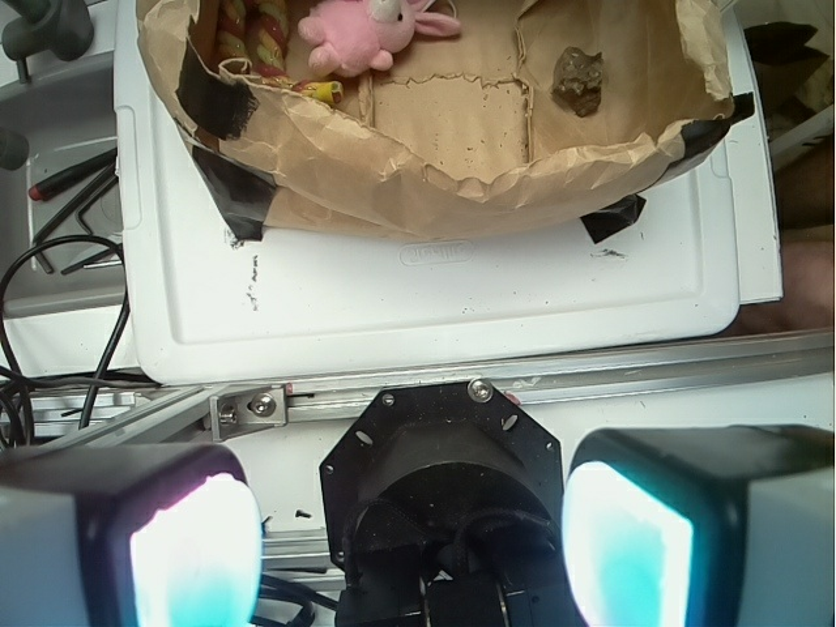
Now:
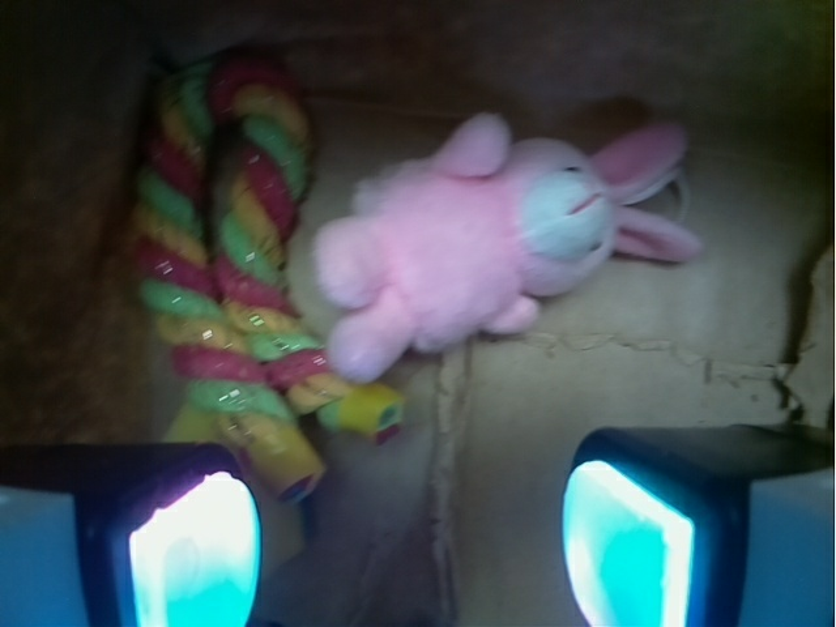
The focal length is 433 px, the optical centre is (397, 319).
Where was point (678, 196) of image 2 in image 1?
[453, 10]
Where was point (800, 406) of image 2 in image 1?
[531, 90]
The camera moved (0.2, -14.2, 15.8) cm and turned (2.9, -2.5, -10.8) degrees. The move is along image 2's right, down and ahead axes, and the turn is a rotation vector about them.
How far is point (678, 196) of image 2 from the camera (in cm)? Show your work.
In image 1: (453, 10)
Lens distortion: too large to triangulate
Depth ≈ 12.3 cm
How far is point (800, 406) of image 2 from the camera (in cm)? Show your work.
In image 1: (531, 90)
Lens distortion: too large to triangulate
Depth ≈ 11.9 cm
